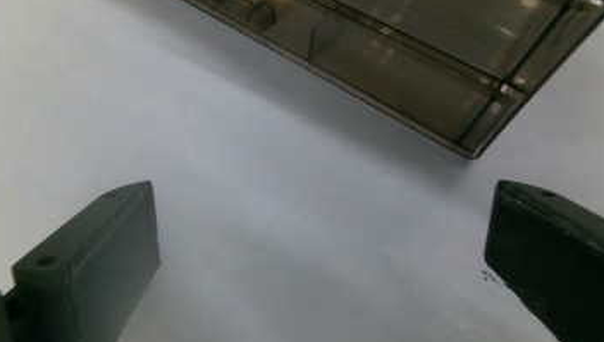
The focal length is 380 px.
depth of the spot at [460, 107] 13.7cm
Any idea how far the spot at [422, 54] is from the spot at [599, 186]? 9.1cm
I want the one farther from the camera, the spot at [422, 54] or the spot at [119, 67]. the spot at [119, 67]
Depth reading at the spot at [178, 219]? 12.9cm
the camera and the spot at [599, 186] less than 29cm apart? yep
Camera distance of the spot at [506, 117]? 12.9cm
